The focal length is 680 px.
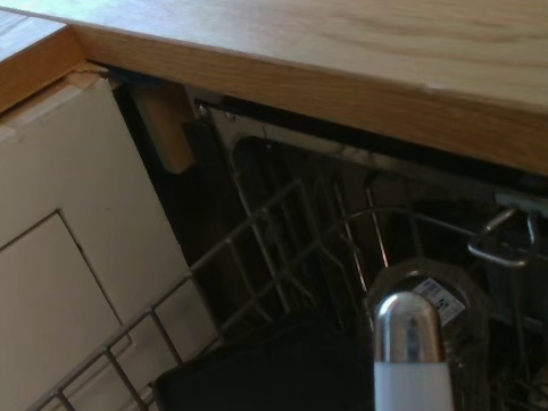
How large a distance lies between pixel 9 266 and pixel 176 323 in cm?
13.8

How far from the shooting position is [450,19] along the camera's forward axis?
282mm

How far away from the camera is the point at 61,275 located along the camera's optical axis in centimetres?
44.0

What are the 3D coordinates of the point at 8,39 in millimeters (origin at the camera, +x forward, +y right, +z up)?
(432, -170, 107)

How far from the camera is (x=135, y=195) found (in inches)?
18.20

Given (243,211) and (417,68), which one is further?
(243,211)

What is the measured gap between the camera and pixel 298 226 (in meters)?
0.482

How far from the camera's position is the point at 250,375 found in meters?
0.385

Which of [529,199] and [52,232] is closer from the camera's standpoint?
[529,199]

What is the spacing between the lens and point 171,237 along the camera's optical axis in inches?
19.49

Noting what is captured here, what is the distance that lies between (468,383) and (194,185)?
234 mm

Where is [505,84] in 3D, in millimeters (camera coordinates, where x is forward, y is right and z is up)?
(232, 78, 41)

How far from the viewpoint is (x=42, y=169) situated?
0.409 metres

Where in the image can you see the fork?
(412, 385)

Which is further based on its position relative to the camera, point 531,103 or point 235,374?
point 235,374

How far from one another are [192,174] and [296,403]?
20.1cm

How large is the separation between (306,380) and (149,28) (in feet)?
0.689

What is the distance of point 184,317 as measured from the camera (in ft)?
1.676
